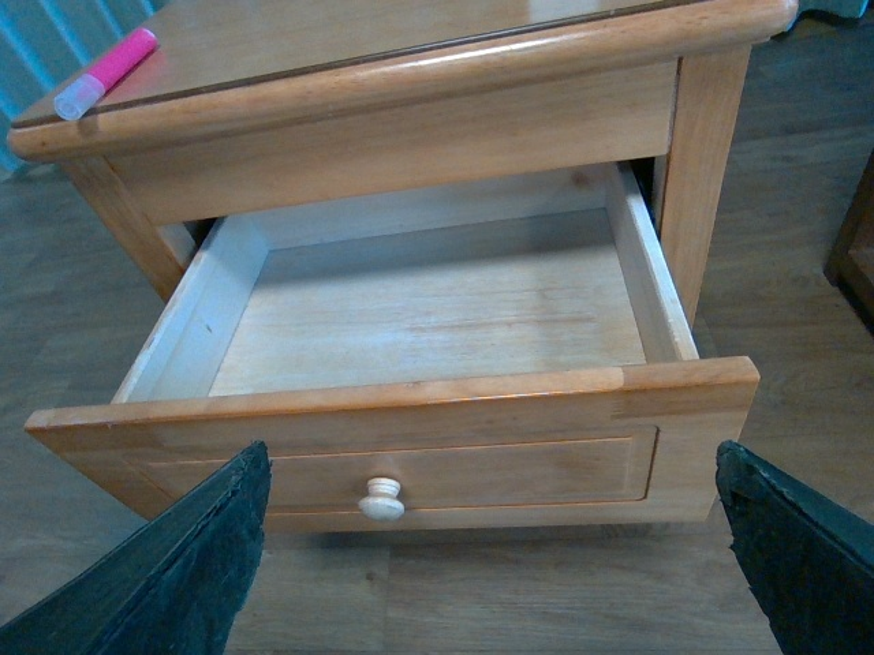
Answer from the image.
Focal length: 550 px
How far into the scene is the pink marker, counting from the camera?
0.366 m.

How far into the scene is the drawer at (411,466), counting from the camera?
0.292 m.

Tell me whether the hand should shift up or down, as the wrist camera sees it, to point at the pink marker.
Shift up, then it points at the pink marker.

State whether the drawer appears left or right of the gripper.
Left, I think.

